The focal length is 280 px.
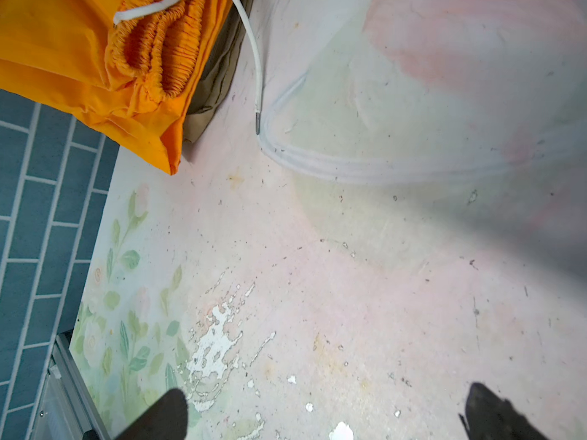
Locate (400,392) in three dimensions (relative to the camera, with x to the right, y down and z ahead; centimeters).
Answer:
(7.0, 10.4, 17.2)

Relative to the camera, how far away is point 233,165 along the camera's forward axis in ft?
1.003

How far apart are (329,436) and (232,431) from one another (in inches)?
4.19

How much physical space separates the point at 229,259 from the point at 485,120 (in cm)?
23.9

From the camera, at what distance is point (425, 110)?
0.186 meters

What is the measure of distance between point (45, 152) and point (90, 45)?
0.271m

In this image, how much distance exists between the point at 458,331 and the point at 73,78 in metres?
0.378

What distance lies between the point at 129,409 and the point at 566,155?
1.637 feet

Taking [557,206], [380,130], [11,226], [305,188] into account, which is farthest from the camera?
[11,226]

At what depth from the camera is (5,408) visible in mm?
558

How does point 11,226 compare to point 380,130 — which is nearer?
point 380,130

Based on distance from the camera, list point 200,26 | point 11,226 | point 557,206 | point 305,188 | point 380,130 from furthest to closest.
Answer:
point 11,226 > point 200,26 > point 305,188 > point 380,130 > point 557,206

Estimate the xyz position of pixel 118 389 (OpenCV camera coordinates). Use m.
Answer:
(-0.236, 0.217, 0.400)

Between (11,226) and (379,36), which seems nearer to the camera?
(379,36)

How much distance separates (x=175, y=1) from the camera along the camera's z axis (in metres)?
0.258

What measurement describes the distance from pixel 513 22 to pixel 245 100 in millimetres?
229

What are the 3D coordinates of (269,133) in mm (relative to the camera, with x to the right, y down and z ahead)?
(-20, -76, 277)

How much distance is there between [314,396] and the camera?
21.1 cm

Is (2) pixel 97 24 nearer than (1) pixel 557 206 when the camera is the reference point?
No

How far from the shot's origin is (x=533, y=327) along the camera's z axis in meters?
0.135

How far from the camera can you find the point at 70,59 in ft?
0.908

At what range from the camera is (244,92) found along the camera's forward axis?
0.310 meters

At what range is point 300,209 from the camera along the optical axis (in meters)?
0.243
